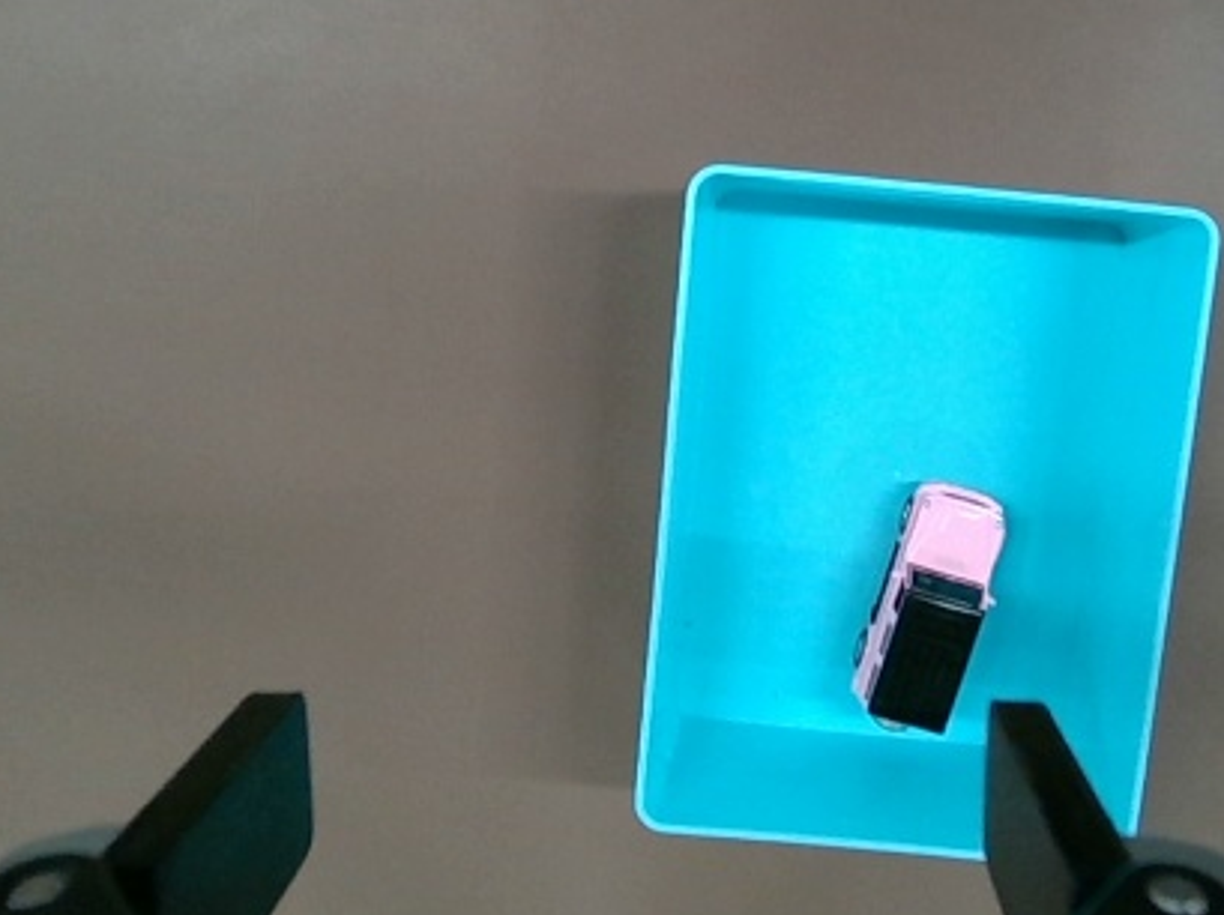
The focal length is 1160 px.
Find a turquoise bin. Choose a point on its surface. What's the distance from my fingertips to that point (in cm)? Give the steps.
Where the fingertips would meet: at (657, 728), depth ≈ 16.4 cm
Turquoise bin: at (884, 339), depth ≈ 62.5 cm
Forward = object depth - fingertip depth = 62.5 - 16.4 = 46.1 cm
Right of the fingertips ≈ 9.2 cm
Down from the fingertips ≈ -4.2 cm
Distance = √(forward² + right² + down²) = √(46.1² + 9.2² + (-4.2)²) = 47.2 cm
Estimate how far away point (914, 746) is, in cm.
63.9
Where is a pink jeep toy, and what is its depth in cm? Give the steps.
Position in the image: (938, 593)
Edge pixels: (887, 725), (972, 492)
Apparent size = √((972 - 887)² + (725 - 492)²) = 248 px
Physical size ≈ 12.7 cm
Distance = focal length × physical size / apparent size = 1160 × 12.7 / 248 = 59.4 cm
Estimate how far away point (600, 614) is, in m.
0.64
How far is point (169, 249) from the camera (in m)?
0.62
